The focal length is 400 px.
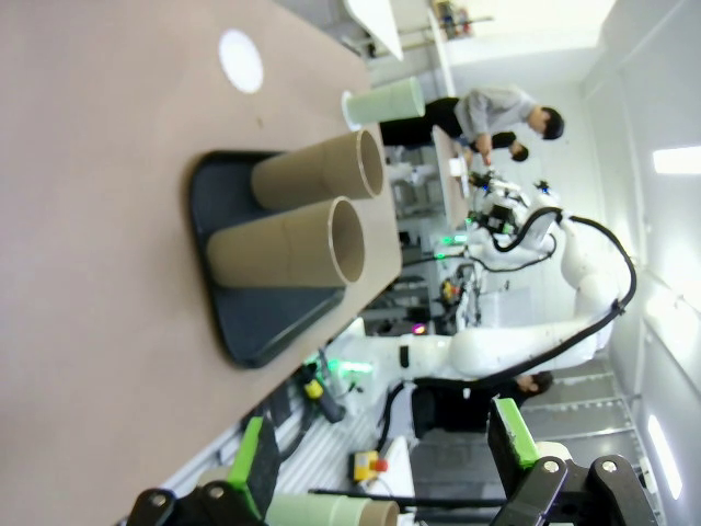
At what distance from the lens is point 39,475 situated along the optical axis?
0.677ft

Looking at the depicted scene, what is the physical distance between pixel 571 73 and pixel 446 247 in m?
3.150

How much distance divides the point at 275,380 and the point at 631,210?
4532mm

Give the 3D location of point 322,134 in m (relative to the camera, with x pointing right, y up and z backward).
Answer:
(-0.053, 0.252, -0.716)

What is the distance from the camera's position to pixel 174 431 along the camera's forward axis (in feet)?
1.137

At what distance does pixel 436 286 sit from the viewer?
2.216 meters

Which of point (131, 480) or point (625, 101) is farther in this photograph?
point (625, 101)

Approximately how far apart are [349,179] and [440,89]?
138.34 inches

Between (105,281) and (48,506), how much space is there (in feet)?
0.659

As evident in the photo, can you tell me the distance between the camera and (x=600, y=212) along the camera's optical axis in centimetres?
435.4

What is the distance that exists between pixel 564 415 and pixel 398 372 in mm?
3835

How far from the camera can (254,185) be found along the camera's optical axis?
501 millimetres

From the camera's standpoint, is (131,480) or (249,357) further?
(249,357)

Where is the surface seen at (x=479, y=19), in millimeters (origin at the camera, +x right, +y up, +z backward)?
(1335, 2602, -3436)

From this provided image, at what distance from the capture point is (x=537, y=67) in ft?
11.868

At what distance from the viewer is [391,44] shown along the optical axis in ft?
4.310

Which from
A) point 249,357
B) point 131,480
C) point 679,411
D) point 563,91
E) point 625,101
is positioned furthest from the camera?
point 563,91

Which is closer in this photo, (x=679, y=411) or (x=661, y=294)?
(x=679, y=411)

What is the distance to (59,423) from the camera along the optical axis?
0.236 meters

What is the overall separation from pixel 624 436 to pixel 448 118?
3623mm

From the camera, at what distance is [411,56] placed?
3.421m

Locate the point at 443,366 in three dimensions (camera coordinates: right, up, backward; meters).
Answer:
(0.219, -0.231, -0.915)

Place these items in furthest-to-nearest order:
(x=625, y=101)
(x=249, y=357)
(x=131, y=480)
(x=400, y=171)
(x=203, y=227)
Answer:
(x=625, y=101) > (x=400, y=171) > (x=249, y=357) > (x=203, y=227) > (x=131, y=480)
